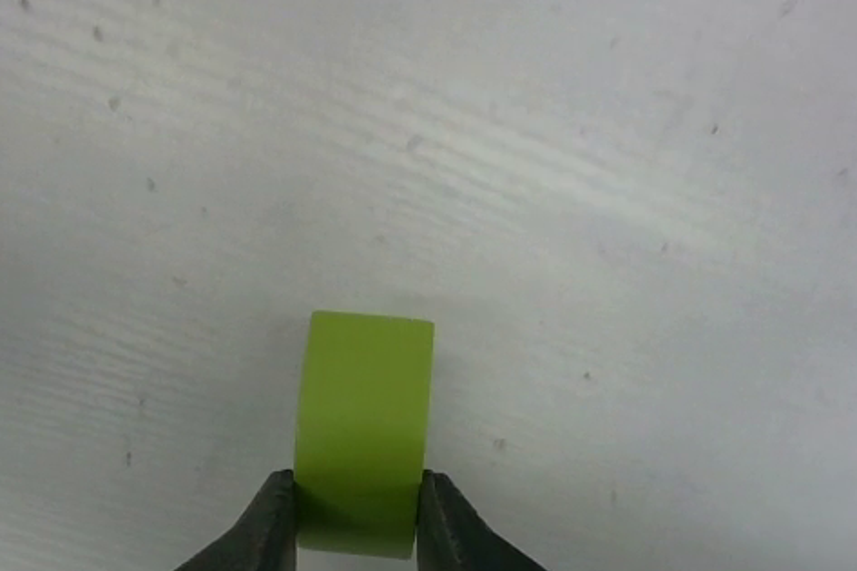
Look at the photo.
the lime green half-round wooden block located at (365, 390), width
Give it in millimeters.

24 mm

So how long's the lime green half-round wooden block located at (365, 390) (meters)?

0.048 m

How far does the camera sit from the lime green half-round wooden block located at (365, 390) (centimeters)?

13.9 cm

